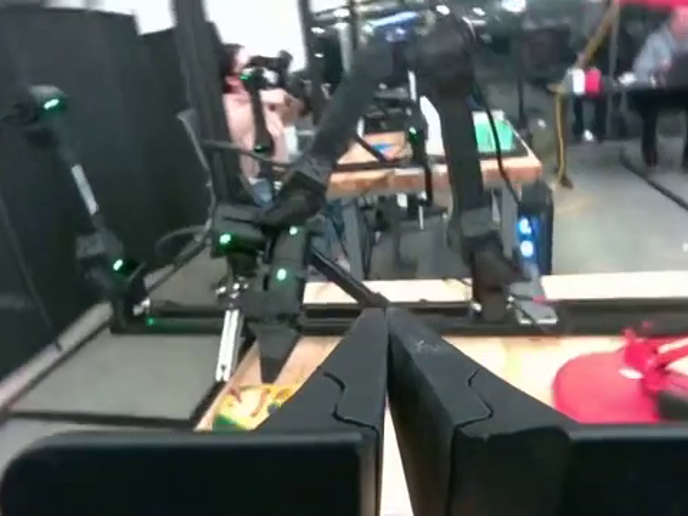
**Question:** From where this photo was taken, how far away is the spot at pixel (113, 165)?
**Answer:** About 2.93 metres.

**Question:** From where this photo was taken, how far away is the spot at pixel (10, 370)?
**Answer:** About 2.33 metres.

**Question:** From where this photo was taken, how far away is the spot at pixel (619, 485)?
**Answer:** About 0.04 metres.

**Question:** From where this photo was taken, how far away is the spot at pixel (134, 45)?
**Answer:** About 3.10 metres.

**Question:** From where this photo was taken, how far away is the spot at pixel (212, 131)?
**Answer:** About 0.62 metres.

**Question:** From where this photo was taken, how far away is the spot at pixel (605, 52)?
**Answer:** About 3.92 metres.

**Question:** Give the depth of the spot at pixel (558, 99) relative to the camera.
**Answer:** Close to 4.12 metres.

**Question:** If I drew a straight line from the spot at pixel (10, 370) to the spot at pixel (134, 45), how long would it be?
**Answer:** Roughly 2.14 metres in a straight line.

